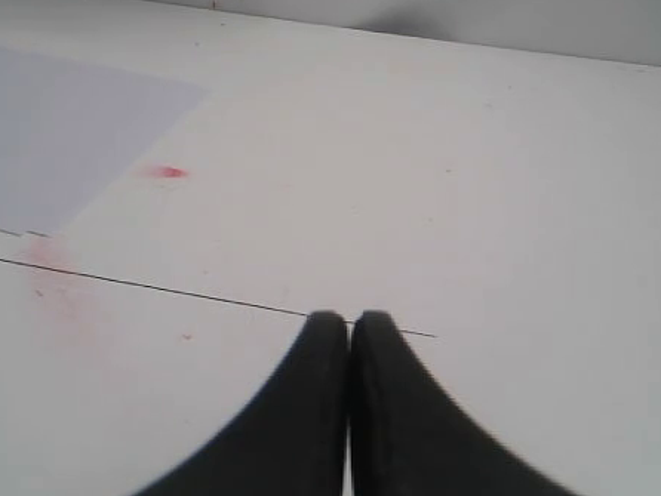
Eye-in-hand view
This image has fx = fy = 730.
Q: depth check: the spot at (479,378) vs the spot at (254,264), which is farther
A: The spot at (254,264)
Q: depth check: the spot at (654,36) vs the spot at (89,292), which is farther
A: The spot at (654,36)
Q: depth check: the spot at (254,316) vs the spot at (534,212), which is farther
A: The spot at (534,212)
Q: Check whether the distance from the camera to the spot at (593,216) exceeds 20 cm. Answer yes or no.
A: Yes
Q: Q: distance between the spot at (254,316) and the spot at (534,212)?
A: 20.3 cm
